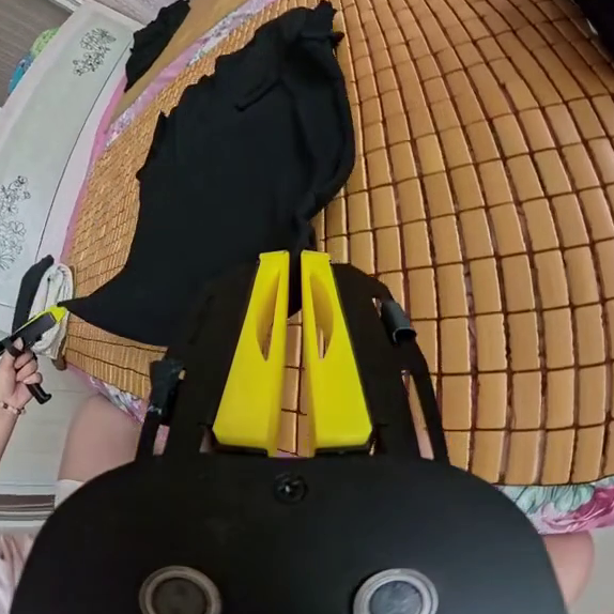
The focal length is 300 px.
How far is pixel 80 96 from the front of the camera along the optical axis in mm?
860

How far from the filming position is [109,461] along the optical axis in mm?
400

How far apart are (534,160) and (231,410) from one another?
227 mm

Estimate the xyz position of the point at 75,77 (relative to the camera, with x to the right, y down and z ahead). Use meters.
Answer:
(-1.048, -0.979, 0.819)

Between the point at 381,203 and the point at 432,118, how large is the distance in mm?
88

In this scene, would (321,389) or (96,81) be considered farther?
(96,81)

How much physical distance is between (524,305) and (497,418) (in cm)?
6.9

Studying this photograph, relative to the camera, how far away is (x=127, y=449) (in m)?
0.42

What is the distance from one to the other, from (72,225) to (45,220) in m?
0.13

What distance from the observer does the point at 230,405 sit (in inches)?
2.65

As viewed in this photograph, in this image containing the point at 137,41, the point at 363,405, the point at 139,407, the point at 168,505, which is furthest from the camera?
the point at 137,41

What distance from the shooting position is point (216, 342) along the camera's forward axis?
8.0cm

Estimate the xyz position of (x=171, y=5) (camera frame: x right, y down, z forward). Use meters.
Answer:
(-0.631, -1.375, 0.834)

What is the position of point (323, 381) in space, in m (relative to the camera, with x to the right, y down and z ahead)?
(0.004, 0.018, 0.073)

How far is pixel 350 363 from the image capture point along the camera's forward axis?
77 millimetres

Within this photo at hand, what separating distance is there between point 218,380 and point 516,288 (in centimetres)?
17.6

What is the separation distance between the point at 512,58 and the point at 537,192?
0.440ft

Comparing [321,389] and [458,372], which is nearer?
[321,389]

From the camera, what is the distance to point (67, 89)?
31.81 inches

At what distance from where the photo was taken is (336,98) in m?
0.24

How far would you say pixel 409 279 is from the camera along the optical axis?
200mm

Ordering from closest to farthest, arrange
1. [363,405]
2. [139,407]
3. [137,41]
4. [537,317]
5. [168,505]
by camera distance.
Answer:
[168,505] < [363,405] < [537,317] < [139,407] < [137,41]

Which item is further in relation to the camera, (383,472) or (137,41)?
(137,41)
